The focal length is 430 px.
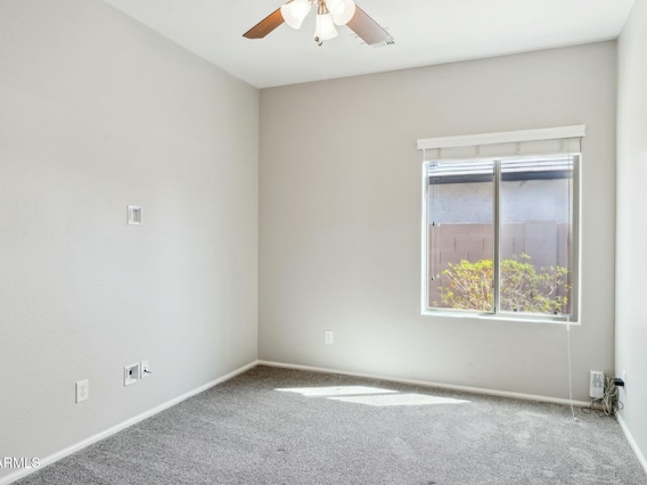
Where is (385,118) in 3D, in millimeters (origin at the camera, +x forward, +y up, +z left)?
(3710, 1073, -539)

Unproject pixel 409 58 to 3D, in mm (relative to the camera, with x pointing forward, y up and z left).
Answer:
(3429, 1477, -691)

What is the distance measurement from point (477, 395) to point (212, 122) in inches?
121

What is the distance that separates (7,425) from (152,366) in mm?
962

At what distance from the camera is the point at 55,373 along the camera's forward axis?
7.66ft

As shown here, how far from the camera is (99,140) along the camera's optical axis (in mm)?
2594

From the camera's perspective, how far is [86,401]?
252cm

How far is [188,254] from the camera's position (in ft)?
10.9

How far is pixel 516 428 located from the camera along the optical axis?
2.77 metres

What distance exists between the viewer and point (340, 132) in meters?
3.87

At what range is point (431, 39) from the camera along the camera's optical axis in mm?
3088

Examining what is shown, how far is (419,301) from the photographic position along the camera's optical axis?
142 inches

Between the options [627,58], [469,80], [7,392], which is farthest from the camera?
[469,80]

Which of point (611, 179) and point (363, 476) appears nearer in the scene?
point (363, 476)

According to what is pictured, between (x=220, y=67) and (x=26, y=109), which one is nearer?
(x=26, y=109)

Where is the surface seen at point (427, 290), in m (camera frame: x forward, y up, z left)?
(3.68, -0.42, -0.90)

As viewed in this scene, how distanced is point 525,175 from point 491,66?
91 cm

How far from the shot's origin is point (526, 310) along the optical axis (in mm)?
3405

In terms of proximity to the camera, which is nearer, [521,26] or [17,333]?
[17,333]

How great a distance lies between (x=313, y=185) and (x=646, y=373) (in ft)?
9.10

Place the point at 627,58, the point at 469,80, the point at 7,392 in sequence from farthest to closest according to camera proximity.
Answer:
the point at 469,80 > the point at 627,58 > the point at 7,392

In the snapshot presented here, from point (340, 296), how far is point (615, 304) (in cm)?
210

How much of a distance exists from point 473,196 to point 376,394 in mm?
1795
